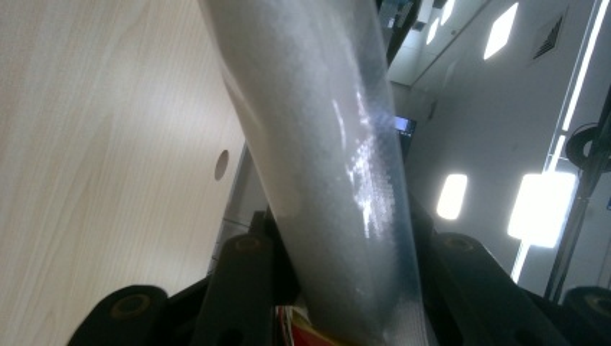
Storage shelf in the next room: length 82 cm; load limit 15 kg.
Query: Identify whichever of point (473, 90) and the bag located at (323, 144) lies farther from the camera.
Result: Point (473, 90)
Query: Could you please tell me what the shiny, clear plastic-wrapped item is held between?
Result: The black gripper's fingers
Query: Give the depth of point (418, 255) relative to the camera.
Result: 7.6 centimeters
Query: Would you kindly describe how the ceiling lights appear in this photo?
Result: The ceiling lights look very bright and overexposed, with a hazy glow around them.
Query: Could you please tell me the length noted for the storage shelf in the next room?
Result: 82 cm
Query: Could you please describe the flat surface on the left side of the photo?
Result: A light wood-grain tabletop
